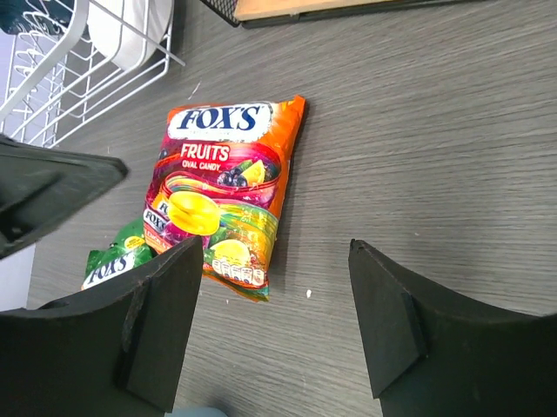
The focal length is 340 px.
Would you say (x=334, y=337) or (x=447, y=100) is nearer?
(x=447, y=100)

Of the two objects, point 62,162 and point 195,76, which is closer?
point 62,162

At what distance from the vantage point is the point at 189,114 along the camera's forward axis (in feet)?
0.90

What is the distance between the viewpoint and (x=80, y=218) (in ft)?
1.59

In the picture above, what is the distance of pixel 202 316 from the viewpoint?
292mm

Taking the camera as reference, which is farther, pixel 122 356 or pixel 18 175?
pixel 18 175

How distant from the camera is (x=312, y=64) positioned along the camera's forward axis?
0.26 meters

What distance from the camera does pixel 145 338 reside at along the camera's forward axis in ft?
0.29

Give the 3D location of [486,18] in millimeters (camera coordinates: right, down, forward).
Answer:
(112, -103, 183)

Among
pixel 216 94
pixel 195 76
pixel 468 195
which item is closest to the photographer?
pixel 468 195

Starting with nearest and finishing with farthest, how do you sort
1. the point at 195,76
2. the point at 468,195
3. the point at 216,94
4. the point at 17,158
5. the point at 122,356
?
the point at 122,356, the point at 468,195, the point at 17,158, the point at 216,94, the point at 195,76

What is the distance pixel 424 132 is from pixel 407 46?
0.06 meters

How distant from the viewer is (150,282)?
3.67 inches

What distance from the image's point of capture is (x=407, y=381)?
0.08 m

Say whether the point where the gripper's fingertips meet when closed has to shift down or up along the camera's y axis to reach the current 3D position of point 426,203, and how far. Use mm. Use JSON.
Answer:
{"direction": "up", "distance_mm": 20}

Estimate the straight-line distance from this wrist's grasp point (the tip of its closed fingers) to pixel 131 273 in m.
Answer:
0.06

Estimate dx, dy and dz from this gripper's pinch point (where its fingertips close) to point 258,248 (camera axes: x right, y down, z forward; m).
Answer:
(-0.011, 0.009, 0.079)

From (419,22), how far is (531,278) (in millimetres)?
158

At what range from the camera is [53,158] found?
8.23 inches

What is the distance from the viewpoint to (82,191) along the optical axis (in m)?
0.22

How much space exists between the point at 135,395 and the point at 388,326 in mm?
69

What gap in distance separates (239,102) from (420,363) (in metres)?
0.27

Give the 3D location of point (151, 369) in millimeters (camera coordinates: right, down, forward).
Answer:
(-36, 45, 94)

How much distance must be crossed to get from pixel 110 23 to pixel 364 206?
0.32 meters

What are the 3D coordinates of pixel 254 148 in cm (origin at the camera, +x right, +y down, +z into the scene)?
(-1.7, -4.1, 23.4)

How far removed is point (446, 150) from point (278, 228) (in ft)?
0.40

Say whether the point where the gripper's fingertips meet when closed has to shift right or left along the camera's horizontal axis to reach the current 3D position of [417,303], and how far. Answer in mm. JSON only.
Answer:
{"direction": "right", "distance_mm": 35}
